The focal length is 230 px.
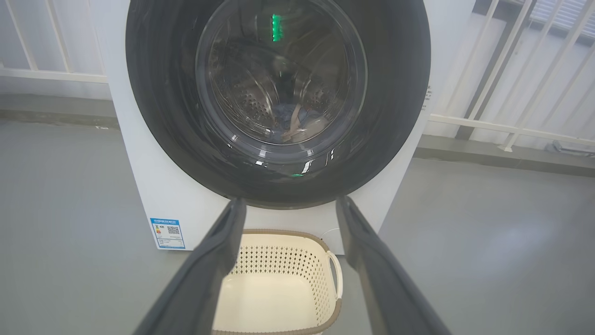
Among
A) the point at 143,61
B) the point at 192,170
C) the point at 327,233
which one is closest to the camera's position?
the point at 143,61

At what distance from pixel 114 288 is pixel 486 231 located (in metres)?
1.153

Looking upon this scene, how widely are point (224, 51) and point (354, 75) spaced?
223mm

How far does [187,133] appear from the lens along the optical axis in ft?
1.265

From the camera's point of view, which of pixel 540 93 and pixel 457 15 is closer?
pixel 457 15

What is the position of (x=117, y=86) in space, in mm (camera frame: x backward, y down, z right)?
(-355, -122, -288)

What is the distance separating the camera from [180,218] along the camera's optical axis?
52.5cm

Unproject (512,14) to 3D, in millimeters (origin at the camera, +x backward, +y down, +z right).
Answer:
(-1074, -748, 1086)

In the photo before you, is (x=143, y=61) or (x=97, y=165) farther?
(x=97, y=165)

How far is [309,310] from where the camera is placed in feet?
1.680

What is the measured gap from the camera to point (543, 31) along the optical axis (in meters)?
1.042

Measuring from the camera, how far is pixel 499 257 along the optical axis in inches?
27.72

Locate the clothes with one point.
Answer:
(297, 125)

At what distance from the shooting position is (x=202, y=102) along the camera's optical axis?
0.393m

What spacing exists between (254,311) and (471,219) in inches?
33.36

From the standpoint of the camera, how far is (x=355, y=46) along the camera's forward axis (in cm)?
36.5

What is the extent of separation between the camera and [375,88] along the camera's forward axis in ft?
1.225

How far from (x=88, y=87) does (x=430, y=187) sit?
168.3cm
